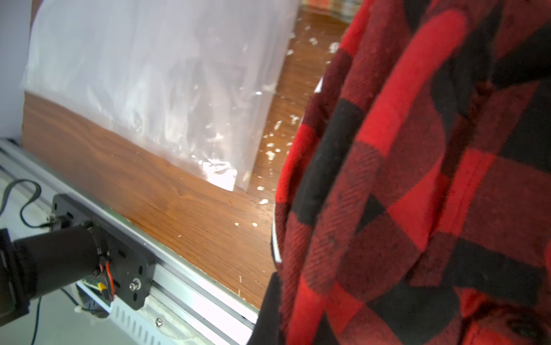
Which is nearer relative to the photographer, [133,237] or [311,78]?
[311,78]

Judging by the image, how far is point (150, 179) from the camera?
0.247m

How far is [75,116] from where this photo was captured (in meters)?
0.299

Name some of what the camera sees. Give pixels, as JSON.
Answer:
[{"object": "vacuum bag", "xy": [217, 176]}]

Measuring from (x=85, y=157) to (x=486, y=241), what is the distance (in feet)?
1.495

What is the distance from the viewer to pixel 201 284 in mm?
226

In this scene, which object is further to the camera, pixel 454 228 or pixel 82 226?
pixel 82 226

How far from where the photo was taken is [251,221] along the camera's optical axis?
0.651 ft

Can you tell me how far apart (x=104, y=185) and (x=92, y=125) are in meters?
0.086

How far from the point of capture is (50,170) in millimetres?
323

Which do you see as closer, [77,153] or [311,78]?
[311,78]

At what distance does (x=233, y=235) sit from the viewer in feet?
0.676

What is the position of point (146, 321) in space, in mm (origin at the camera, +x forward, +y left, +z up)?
(255, 173, -186)

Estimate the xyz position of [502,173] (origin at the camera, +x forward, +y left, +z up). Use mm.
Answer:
(111, -130, -1)

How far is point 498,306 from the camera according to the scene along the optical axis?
120mm

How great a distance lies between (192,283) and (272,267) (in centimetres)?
11.0

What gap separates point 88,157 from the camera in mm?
290

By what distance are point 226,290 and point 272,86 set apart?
0.677 ft
